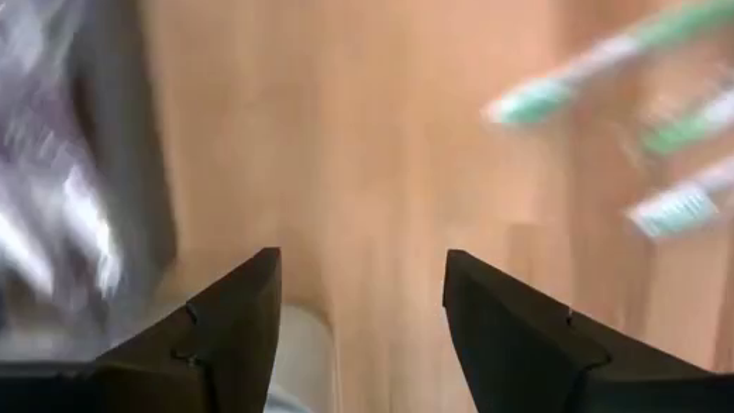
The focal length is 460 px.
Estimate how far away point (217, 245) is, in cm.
25.2
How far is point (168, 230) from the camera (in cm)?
24.7
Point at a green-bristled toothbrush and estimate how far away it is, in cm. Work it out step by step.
Pixel: (730, 189)
Edge pixels: (697, 175), (716, 218)
Apparent span = √((716 − 697)² + (218 − 175)²) = 47 px
Actual span ≈ 2.2 cm
Distance from the camera = focal length × actual span ÷ apparent span = 460 × 2.2 ÷ 47 = 21.5 cm
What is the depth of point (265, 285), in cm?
8.7
